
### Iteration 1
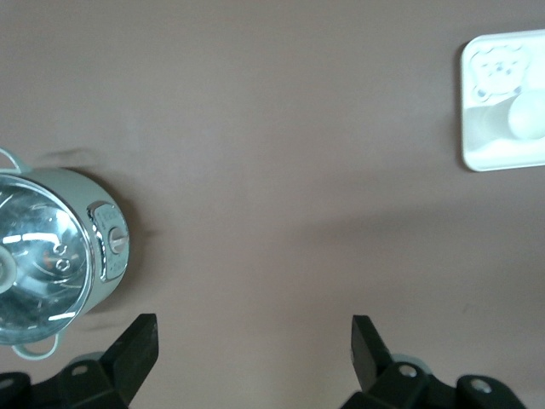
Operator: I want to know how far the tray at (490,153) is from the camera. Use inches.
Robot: 22.4 inches
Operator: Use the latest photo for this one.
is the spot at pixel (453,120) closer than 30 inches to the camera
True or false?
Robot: true
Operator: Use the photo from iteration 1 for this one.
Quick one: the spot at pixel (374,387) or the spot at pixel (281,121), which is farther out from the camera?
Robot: the spot at pixel (281,121)

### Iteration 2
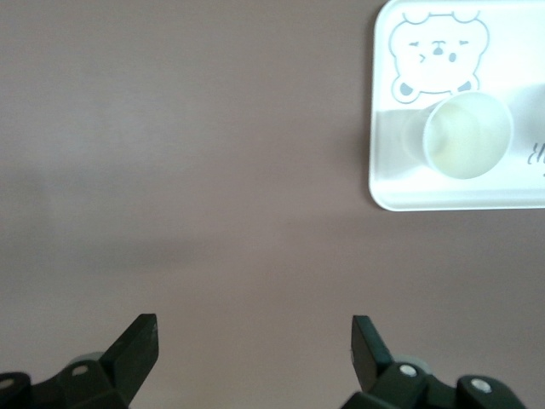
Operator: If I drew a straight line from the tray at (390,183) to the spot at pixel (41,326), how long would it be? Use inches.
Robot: 18.6 inches

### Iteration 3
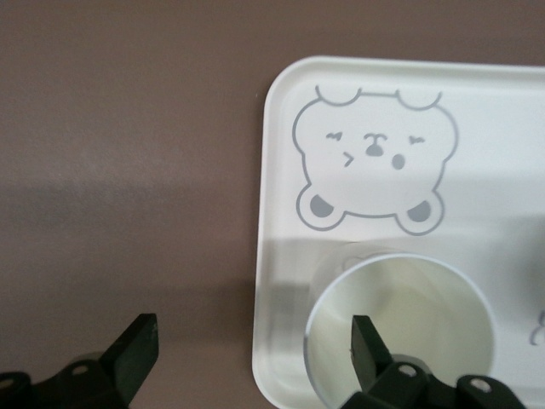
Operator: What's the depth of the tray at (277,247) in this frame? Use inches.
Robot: 8.4 inches
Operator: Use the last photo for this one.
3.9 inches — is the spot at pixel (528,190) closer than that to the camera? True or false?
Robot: false
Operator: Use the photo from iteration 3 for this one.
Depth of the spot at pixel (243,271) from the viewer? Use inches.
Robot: 8.5 inches
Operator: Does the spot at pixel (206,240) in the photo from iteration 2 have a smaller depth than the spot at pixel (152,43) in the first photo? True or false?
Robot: true
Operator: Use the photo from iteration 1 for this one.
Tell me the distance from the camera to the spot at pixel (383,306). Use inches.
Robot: 23.9 inches
